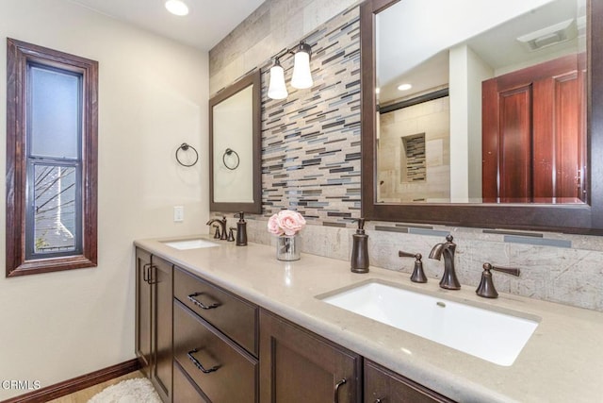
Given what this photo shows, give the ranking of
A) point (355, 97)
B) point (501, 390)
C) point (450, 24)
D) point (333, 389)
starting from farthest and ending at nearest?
point (355, 97), point (450, 24), point (333, 389), point (501, 390)

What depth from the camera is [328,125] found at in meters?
1.48

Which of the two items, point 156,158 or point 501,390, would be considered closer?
point 501,390

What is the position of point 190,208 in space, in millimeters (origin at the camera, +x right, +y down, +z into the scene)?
(-912, 54, 2410)

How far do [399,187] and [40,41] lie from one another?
225 cm

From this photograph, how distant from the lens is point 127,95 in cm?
209

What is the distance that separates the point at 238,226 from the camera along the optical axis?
1920 mm

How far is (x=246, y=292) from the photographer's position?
0.97 m

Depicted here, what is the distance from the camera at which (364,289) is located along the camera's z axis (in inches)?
42.1

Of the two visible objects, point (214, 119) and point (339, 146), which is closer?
point (339, 146)

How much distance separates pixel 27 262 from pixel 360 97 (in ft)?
6.88

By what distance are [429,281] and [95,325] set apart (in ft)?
6.88

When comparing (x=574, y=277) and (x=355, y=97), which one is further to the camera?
(x=355, y=97)

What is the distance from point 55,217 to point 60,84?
0.85 meters

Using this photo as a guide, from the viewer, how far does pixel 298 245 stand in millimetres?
1451

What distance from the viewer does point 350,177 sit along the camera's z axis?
1380mm

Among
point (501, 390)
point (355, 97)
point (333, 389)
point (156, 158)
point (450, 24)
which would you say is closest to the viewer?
point (501, 390)

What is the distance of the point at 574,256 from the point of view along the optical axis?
32.3 inches

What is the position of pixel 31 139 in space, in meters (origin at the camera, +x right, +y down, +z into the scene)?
(-1.63, -0.37, 1.76)

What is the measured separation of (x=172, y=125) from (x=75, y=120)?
611mm

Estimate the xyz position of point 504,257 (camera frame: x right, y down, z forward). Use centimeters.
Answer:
(65, 18, 94)

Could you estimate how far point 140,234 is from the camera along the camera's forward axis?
2141 mm

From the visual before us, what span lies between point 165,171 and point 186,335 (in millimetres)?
1329
